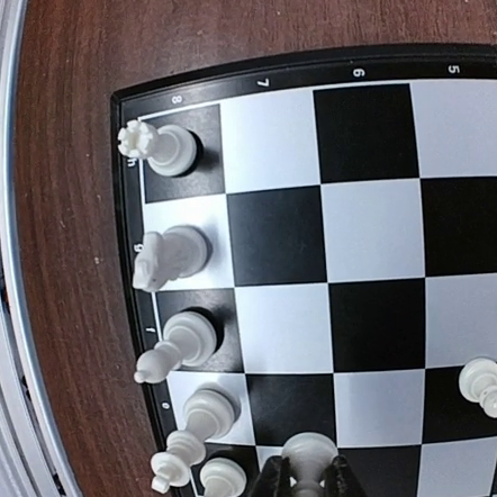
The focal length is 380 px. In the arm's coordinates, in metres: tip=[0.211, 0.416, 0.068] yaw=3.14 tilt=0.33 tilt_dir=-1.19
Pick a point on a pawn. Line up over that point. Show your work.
Pawn: pixel (308, 457)
Going straight down, the gripper lands at: (307, 471)
Offset right in the image ≈ 0.001 m
Offset up in the image ≈ 0.005 m
Image right, in the arm's axes = (cos(yaw), sin(yaw)) = (cos(3.14), sin(3.14)) = (-1.000, 0.002)
Image up, in the arm's axes = (-sin(yaw), cos(yaw)) = (-0.002, -1.000)
Move = offset right × image right + offset up × image up = 0.001 × (-1.000, 0.002) + 0.005 × (-0.002, -1.000) = (-0.001, -0.005) m
New position = tip + move = (0.211, 0.416) + (-0.001, -0.005) = (0.210, 0.411) m
Distance to move = √((-0.001)² + (-0.005)²) = 0.005 m
Lined up before moving (within 0.02 m)? 0.005 < 0.02, so yes
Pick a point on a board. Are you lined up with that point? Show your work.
Board: pixel (373, 213)
Going straight down, the gripper lands at: (307, 471)
Offset right in the image ≈ 0.018 m
Offset up in the image ≈ 0.068 m
Image right, in the arm's axes = (cos(yaw), sin(yaw)) = (cos(3.14), sin(3.14)) = (-1.000, 0.002)
Image up, in the arm's axes = (-sin(yaw), cos(yaw)) = (-0.002, -1.000)
Move = offset right × image right + offset up × image up = 0.018 × (-1.000, 0.002) + 0.068 × (-0.002, -1.000) = (-0.018, -0.068) m
New position = tip + move = (0.211, 0.416) + (-0.018, -0.068) = (0.193, 0.348) m
Distance to move = √((-0.018)² + (-0.068)²) = 0.070 m
Lined up (within 0.02 m)? 0.070 ≥ 0.02, so no
